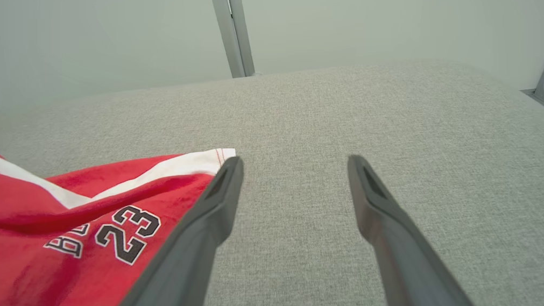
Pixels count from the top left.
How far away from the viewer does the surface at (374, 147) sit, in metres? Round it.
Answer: 0.24 m
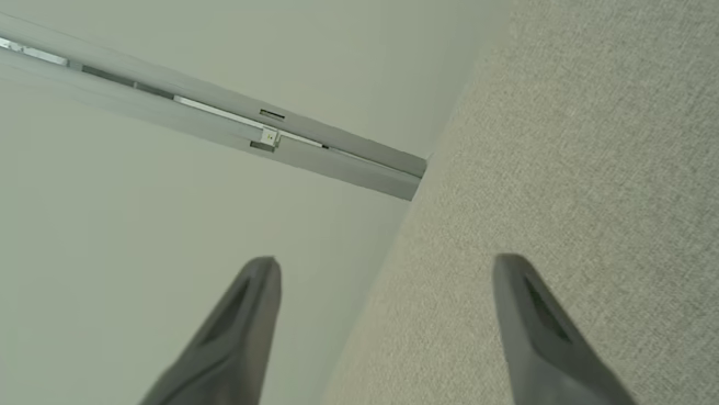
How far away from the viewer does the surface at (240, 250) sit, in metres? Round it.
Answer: 0.80 m
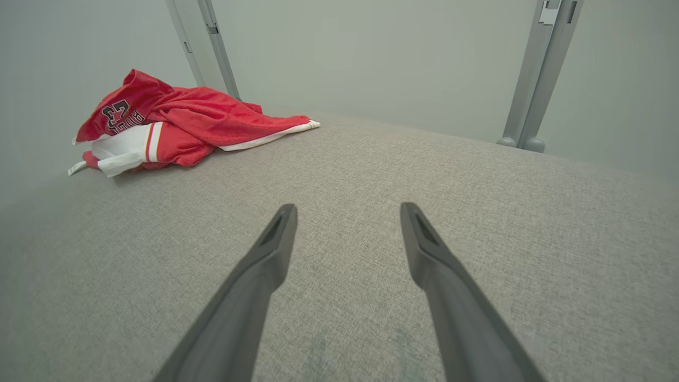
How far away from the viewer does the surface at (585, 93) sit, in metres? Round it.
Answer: 0.47 m
